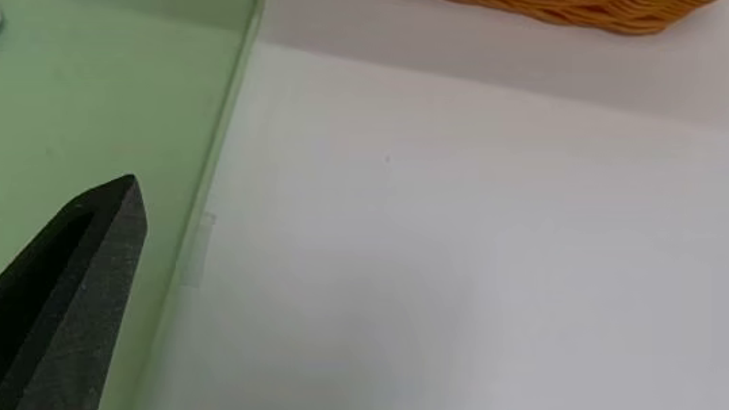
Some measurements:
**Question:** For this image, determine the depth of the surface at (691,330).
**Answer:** It's 33.2cm away.

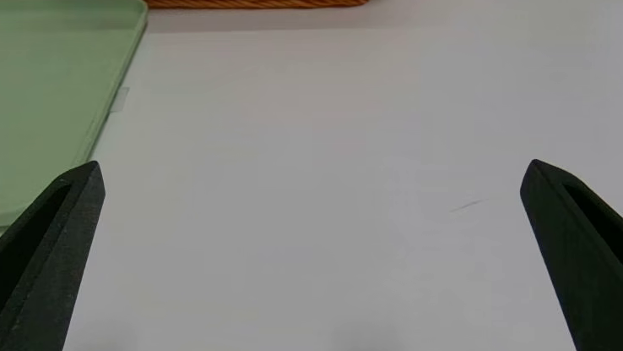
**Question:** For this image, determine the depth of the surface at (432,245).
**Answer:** It's 25.5cm away.

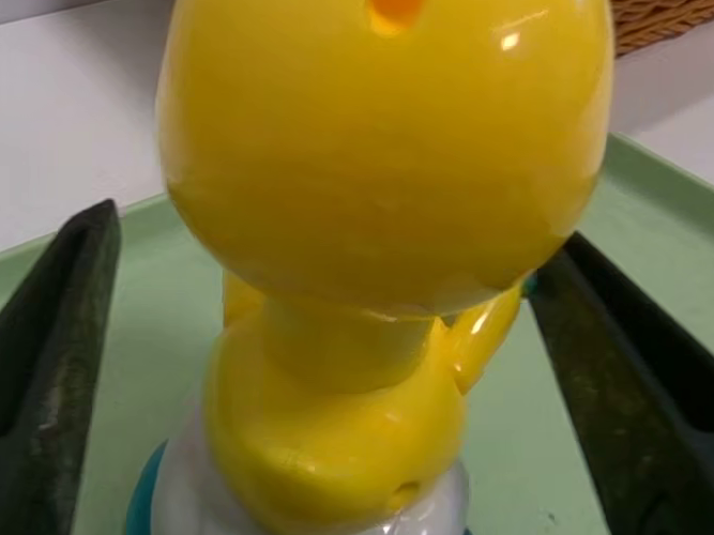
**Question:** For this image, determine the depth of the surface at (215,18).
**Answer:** It's 6.2cm away.

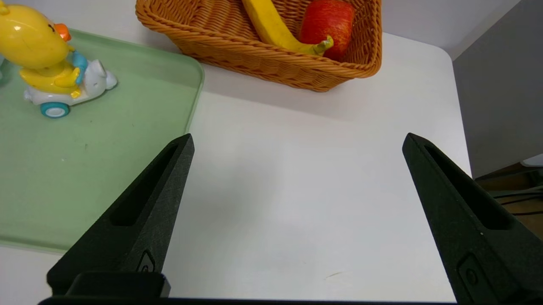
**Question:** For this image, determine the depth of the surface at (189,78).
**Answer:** It's 37.2cm away.

